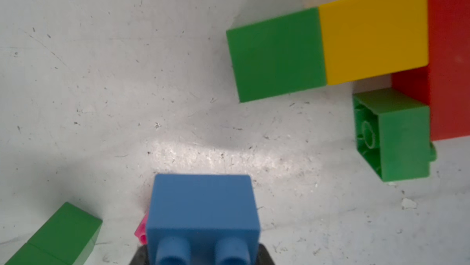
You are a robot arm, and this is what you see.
Prompt: Which one is more distant from the lens: the green cube at <276, 55> or the long blue brick at <204, 210>?
Response: the green cube

Prompt: In this picture, how far from the camera is the yellow cube at <375, 31>?
Response: ~10.6 centimeters

Prompt: What's the minimum gripper opening that fits around the green cube at <276, 55>?
Response: ~3.8 centimeters

Prompt: How far into the scene is the red brick at <455, 51>, counting from the camera?
Response: ~10.4 centimeters

